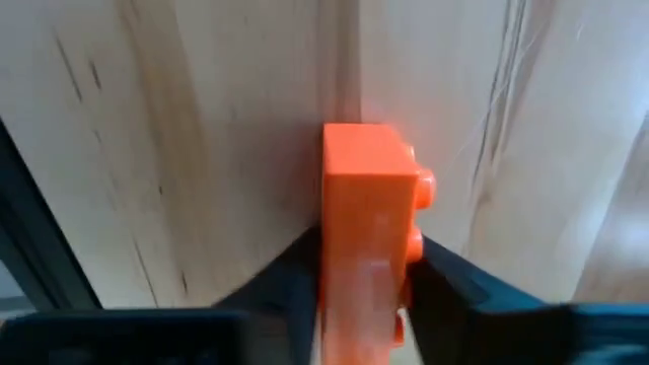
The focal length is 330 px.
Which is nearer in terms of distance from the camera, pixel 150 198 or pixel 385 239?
pixel 385 239

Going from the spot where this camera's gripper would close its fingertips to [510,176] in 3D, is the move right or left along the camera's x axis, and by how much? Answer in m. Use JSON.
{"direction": "right", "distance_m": 0.048}

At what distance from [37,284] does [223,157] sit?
0.264ft

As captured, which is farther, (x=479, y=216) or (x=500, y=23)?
(x=479, y=216)

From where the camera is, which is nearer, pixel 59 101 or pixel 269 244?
pixel 59 101

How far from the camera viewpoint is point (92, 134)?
8.9cm

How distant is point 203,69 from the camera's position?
0.08 meters

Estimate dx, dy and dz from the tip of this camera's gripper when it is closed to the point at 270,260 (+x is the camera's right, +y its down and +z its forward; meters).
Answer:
(-0.031, 0.008, 0.004)

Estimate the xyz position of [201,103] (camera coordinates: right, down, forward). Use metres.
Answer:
(-0.035, -0.021, 0.088)

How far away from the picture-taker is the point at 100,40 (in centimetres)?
7.8

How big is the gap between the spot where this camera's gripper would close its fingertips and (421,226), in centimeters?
2.1

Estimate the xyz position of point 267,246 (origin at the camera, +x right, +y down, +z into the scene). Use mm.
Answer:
(-21, 21, 111)

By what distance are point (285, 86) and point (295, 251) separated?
0.04 metres

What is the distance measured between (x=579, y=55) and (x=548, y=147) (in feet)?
0.09

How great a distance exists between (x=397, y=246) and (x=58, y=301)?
12.0 cm

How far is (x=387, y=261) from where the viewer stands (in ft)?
0.25

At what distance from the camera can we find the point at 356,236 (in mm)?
73

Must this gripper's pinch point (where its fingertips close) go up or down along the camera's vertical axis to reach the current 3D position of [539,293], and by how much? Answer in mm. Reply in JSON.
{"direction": "down", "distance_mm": 27}

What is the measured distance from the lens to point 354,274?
0.254 feet

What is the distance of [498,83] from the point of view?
9.2 centimetres

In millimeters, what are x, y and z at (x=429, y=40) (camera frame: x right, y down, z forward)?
(25, -37, 85)

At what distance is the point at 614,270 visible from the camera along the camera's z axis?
0.13 meters

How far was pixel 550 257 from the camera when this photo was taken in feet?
0.41

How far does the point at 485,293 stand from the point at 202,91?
0.08 m

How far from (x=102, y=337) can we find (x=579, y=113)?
12.4 centimetres
